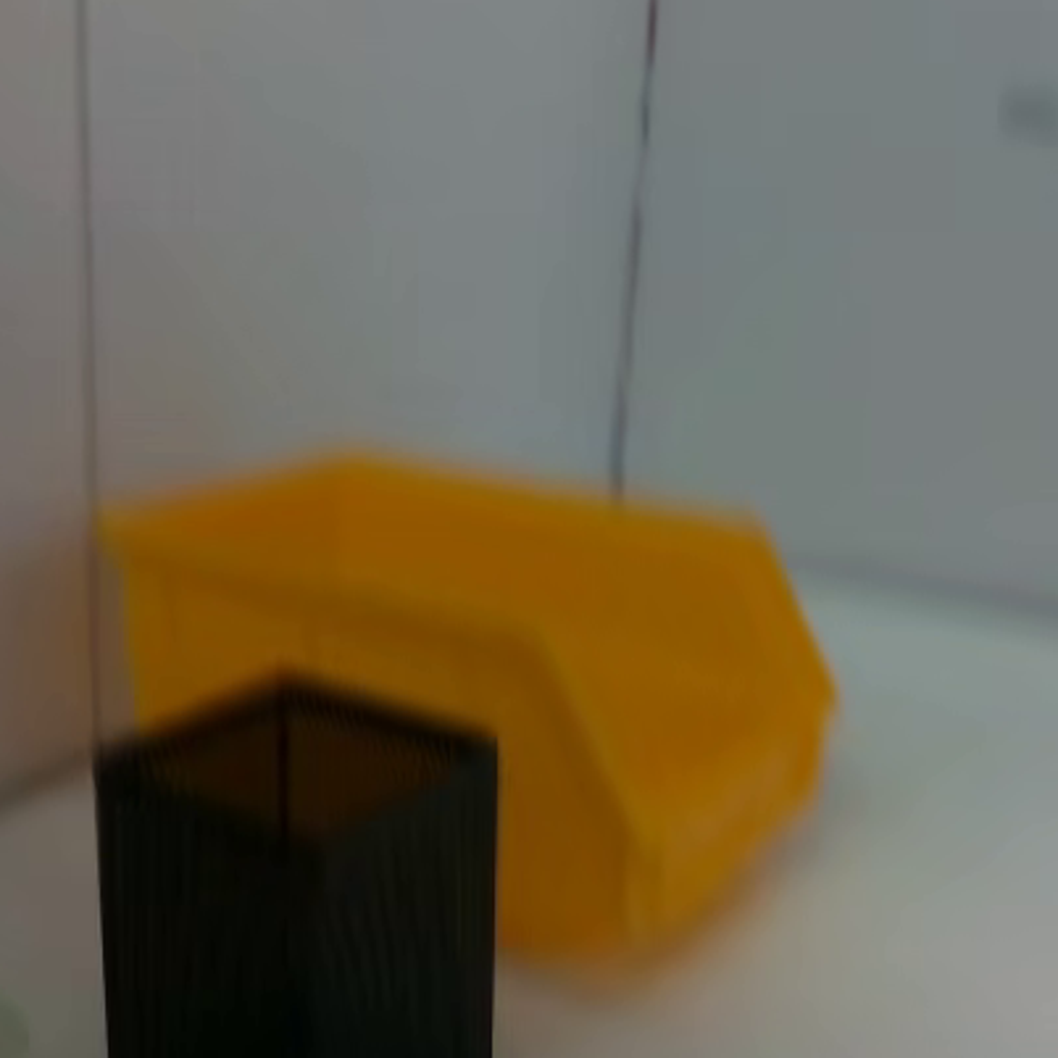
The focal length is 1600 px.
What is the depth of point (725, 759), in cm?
50.4
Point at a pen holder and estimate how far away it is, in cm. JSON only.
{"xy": [298, 932], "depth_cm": 35.2}
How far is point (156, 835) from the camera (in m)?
0.373
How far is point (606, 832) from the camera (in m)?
0.448
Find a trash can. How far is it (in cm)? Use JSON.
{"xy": [498, 659], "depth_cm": 45.6}
